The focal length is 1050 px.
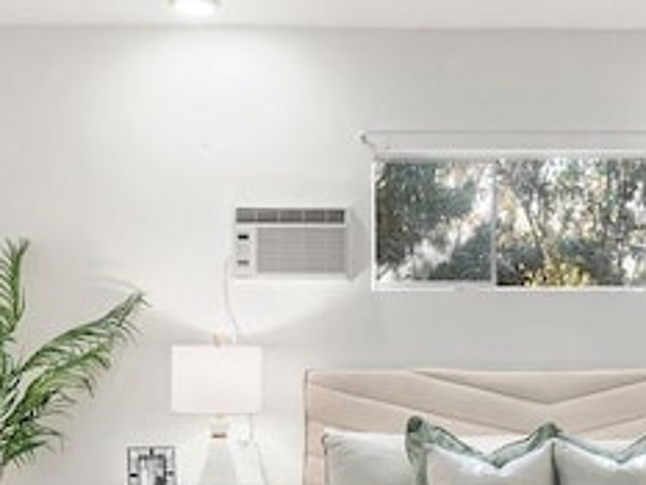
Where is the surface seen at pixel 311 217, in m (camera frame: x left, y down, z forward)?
(0.03, -0.10, 4.47)

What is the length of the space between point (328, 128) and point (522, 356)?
4.11 feet

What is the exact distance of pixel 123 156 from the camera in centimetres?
470

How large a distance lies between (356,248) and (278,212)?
0.35 meters

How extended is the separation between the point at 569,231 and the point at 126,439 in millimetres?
2061

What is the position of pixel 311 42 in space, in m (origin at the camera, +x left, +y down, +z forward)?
(0.02, -0.82, 4.60)

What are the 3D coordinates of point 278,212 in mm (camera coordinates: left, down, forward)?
(167, -118, 4497)

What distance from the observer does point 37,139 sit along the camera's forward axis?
4786 mm

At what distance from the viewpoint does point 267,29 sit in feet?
15.2

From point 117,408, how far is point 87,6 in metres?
1.61

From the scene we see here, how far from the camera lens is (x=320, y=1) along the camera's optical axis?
4.26 metres

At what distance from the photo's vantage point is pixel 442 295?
173 inches

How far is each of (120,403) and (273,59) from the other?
1.57 metres

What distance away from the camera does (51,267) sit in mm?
4698

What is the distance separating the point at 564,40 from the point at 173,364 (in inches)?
81.4

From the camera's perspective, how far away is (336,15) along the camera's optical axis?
4.41 meters

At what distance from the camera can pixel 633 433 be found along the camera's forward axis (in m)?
4.01

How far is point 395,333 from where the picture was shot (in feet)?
14.4
